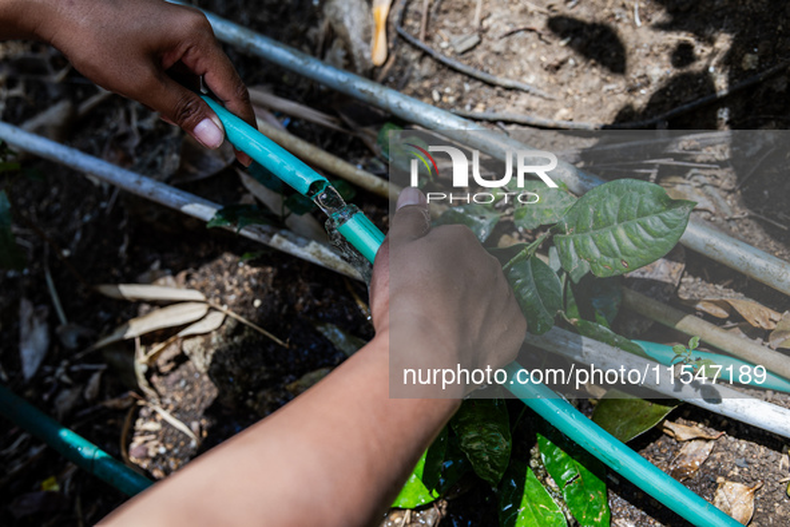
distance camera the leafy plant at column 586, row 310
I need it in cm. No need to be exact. 53 centimetres
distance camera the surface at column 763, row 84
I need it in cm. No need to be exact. 58 centimetres
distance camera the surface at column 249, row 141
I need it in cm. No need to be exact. 50 centimetres
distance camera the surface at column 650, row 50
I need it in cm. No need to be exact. 63 centimetres
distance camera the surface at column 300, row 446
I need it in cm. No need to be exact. 39 centimetres
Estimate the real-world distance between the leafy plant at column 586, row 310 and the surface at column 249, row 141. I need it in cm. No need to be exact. 27 centimetres
